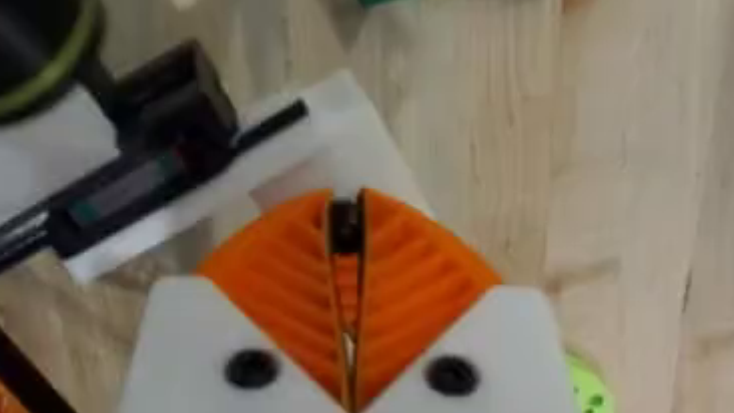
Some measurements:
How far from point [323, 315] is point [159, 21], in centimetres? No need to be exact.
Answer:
Somewhere around 24 cm.
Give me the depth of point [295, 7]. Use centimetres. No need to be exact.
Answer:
Depth: 35 cm.
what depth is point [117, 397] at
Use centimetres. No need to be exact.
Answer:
Estimated at 42 cm.
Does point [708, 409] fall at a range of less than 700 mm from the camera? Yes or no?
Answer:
Yes
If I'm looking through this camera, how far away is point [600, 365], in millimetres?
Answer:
The depth is 468 mm.
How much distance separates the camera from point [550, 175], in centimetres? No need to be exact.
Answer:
Point [550, 175] sits about 41 cm away.
